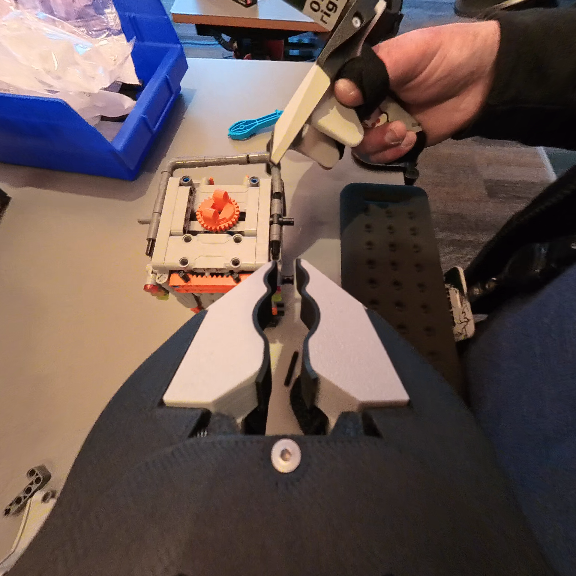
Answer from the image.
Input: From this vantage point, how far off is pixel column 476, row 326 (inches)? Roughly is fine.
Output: around 9 in
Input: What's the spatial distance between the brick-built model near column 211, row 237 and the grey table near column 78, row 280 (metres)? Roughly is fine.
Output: around 0.20 m
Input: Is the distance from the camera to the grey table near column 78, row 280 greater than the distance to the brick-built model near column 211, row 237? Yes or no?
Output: yes
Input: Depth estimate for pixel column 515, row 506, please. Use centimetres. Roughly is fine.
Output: around 14 cm
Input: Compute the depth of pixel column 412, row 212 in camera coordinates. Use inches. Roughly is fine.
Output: around 11 in
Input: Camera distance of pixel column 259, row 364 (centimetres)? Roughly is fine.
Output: around 7 cm
